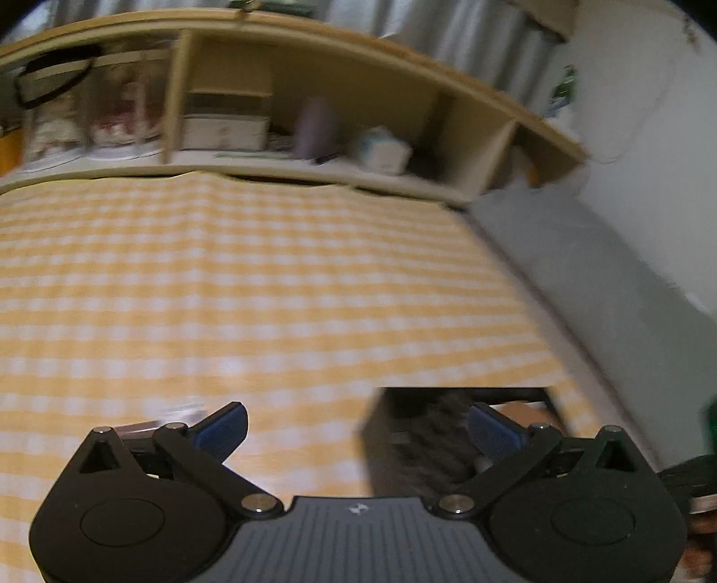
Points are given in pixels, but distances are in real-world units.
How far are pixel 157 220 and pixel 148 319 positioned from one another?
181mm

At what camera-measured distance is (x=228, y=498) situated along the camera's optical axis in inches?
2.40

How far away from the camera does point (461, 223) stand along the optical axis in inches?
26.75

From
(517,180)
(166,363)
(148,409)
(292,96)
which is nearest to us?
(148,409)

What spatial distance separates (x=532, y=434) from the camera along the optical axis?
0.296 ft

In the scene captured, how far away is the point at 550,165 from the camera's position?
33.00 inches

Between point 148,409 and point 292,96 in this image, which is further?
point 292,96

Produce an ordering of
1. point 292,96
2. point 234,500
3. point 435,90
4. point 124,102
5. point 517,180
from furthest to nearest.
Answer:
1. point 517,180
2. point 435,90
3. point 292,96
4. point 124,102
5. point 234,500

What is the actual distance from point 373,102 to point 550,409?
2.583ft

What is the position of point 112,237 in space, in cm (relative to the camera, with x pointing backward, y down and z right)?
(-33.2, -11.4, -31.5)

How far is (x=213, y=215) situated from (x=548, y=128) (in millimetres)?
785

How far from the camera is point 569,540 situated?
0.042m

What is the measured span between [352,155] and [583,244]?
54.1 centimetres

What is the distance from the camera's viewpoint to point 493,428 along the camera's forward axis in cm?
11.1

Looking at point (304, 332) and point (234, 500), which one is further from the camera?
point (304, 332)

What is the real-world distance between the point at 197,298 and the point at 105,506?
30.7 centimetres

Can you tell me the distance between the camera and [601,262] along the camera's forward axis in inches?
20.17

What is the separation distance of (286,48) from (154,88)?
0.305 m

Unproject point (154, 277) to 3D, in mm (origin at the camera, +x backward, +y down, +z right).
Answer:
(-320, -54, -227)

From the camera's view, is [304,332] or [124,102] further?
[124,102]

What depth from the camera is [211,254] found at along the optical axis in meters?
0.374

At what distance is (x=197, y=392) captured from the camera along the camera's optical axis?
0.259m

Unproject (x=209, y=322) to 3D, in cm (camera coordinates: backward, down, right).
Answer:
(-31.1, -0.4, -14.8)
